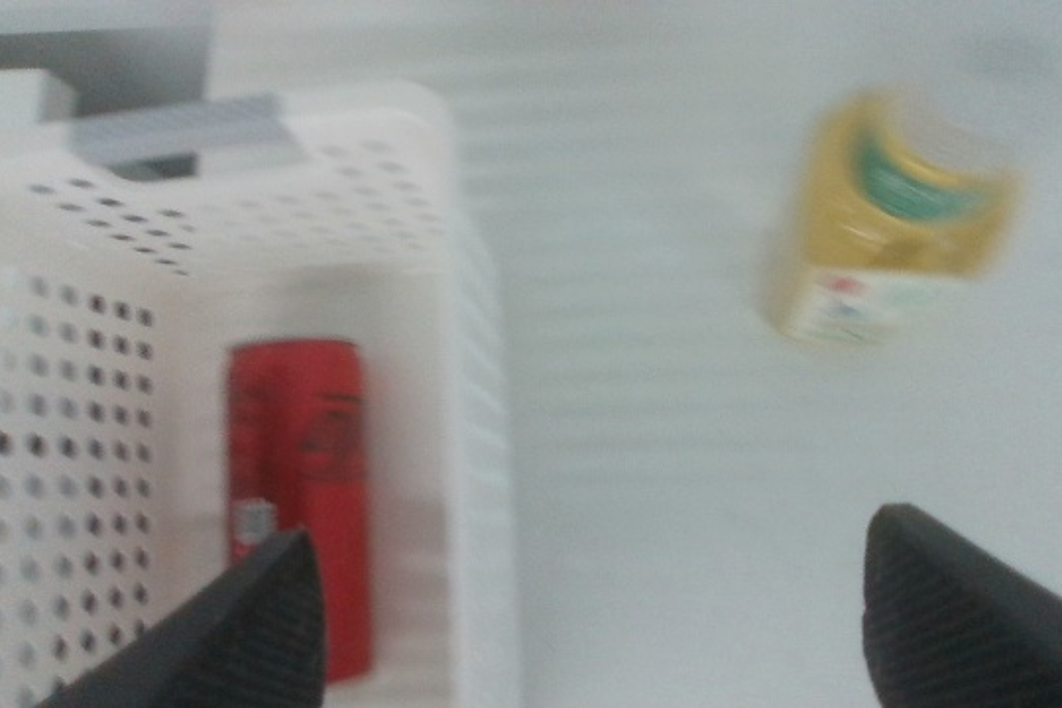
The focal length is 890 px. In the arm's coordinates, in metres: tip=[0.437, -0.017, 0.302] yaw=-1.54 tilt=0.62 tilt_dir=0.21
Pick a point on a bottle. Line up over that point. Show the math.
Bottle: pixel (911, 183)
Spot straight below the gripper: (678, 560)
Error right in the picture ≈ 0.070 m
Error up in the picture ≈ 0.091 m
Picture right, in the arm's axes = (cos(yaw), sin(yaw)) = (cos(-1.54), sin(-1.54)) = (0.031, -1.000)
Picture up, in the arm's axes = (-sin(yaw), cos(yaw)) = (1.000, 0.031)
Move = error right · picture right + error up · picture up = 0.070 · (0.031, -1.000) + 0.091 · (1.000, 0.031) = (0.093, -0.067) m
New position = tip + move = (0.437, -0.017) + (0.093, -0.067) = (0.530, -0.084) m
Length of the move = √(0.093² + (-0.067)²) = 0.115 m
Lined up already (within 0.02 m)? 0.115 ≥ 0.02, so no
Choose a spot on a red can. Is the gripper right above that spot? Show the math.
Red can: pixel (294, 380)
Spot straight below the gripper: (678, 560)
Error right in the picture ≈ -0.144 m
Error up in the picture ≈ 0.075 m
Picture right, in the arm's axes = (cos(yaw), sin(yaw)) = (cos(-1.54), sin(-1.54)) = (0.031, -1.000)
Picture up, in the arm's axes = (-sin(yaw), cos(yaw)) = (1.000, 0.031)
Move = error right · picture right + error up · picture up = -0.144 · (0.031, -1.000) + 0.075 · (1.000, 0.031) = (0.071, 0.146) m
New position = tip + move = (0.437, -0.017) + (0.071, 0.146) = (0.508, 0.129) m
Length of the move = √(0.071² + 0.146²) = 0.162 m
Lined up (within 0.02 m)? 0.162 ≥ 0.02, so no
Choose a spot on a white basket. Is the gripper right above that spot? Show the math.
White basket: pixel (118, 276)
Spot straight below the gripper: (678, 560)
Error right in the picture ≈ -0.222 m
Error up in the picture ≈ 0.126 m
Picture right, in the arm's axes = (cos(yaw), sin(yaw)) = (cos(-1.54), sin(-1.54)) = (0.031, -1.000)
Picture up, in the arm's axes = (-sin(yaw), cos(yaw)) = (1.000, 0.031)
Move = error right · picture right + error up · picture up = -0.222 · (0.031, -1.000) + 0.126 · (1.000, 0.031) = (0.119, 0.226) m
New position = tip + move = (0.437, -0.017) + (0.119, 0.226) = (0.556, 0.209) m
Length of the move = √(0.119² + 0.226²) = 0.255 m
Lined up (within 0.02 m)? 0.255 ≥ 0.02, so no
